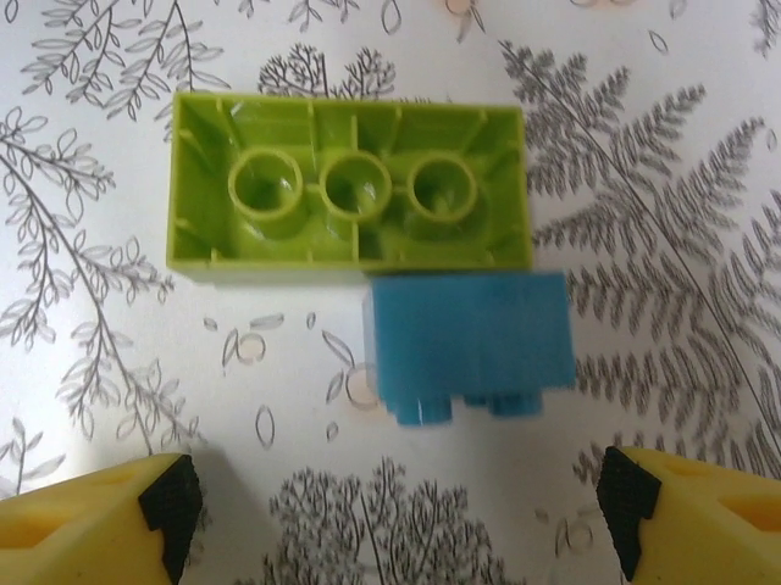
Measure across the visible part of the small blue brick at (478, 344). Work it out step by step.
True size ≈ 3.2 cm
Endpoints: (374, 353), (570, 337)
Size in the image = √((570 - 374)² + (353 - 337)²) = 197 px
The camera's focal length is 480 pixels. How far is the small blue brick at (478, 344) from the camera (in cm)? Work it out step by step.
Depth = focal length × true size / size in the image = 480 × 3.2 / 197 = 7.8 cm
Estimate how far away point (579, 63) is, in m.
0.119
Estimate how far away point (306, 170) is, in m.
0.103
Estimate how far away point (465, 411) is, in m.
0.105
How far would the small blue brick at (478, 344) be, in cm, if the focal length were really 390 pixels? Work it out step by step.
Depth = focal length × true size / size in the image = 390 × 3.2 / 197 = 6.3 cm
